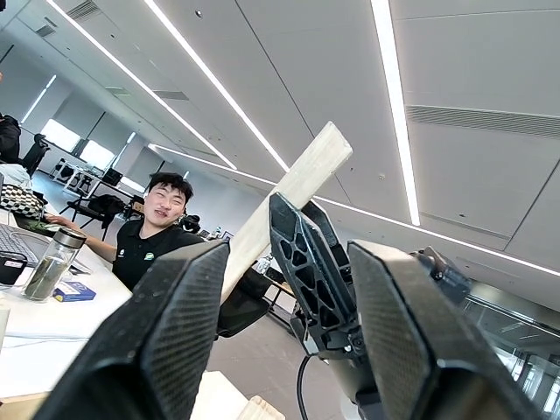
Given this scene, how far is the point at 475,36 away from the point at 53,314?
7.444 ft

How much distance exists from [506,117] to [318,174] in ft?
7.925

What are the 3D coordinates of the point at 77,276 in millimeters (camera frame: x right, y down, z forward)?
(-699, 155, 891)

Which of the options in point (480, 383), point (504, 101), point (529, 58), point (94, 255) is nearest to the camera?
point (480, 383)

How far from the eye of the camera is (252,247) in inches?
6.19

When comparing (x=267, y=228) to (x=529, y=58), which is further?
(x=529, y=58)

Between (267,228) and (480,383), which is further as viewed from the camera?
(267,228)

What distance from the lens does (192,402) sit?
0.236 ft

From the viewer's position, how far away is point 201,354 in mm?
76

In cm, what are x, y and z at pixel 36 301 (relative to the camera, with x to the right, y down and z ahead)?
(-60.4, 17.4, 63.8)

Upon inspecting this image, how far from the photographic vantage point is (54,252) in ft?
2.136

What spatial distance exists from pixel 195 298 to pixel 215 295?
1.5 centimetres

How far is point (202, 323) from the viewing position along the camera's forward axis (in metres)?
0.076

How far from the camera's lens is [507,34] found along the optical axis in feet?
4.629

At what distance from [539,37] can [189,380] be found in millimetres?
2139

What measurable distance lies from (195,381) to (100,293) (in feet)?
3.250

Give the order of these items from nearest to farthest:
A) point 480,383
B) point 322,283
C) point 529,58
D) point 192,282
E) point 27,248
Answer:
point 480,383
point 192,282
point 322,283
point 27,248
point 529,58

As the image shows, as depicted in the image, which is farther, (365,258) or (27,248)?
(27,248)

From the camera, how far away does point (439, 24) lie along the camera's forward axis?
153.7cm

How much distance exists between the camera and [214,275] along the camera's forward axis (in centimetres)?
8.6

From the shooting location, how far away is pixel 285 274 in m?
0.142

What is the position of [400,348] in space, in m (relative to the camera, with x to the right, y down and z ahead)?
(0.025, 0.026, 0.057)

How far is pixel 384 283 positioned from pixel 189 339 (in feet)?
0.169
